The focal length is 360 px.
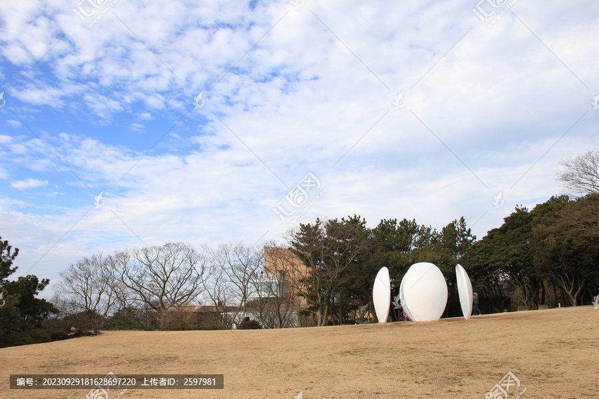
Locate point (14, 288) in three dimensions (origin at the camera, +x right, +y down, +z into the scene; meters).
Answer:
(-13.98, 4.40, 17.86)

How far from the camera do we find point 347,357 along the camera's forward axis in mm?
8086

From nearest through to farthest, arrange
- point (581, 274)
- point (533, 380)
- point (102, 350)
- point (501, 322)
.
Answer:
point (533, 380) → point (102, 350) → point (501, 322) → point (581, 274)

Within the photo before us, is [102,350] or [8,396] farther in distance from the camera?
[102,350]

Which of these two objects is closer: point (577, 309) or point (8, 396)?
point (8, 396)

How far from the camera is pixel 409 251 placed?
35719 millimetres

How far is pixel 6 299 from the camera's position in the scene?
1538cm

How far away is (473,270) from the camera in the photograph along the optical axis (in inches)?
1272

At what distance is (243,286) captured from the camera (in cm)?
3262

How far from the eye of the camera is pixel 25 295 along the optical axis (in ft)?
60.2

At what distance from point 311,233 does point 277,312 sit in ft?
29.6

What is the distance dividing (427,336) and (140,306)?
29.0 metres

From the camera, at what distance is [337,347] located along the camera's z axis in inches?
389

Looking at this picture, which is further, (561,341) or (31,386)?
(561,341)

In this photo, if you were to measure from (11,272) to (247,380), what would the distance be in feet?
57.9

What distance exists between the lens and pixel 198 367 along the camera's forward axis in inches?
297

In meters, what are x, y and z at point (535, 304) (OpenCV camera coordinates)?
(20.44, 9.14, 31.48)

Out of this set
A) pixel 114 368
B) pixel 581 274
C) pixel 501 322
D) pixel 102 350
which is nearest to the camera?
pixel 114 368

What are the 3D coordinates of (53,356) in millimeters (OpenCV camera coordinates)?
(-6588, 4199, 9734)

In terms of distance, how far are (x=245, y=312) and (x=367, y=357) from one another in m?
27.6

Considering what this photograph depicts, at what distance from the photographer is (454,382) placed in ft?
17.5

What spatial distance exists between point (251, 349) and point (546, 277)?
28756 millimetres

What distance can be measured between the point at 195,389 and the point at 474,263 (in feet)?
104
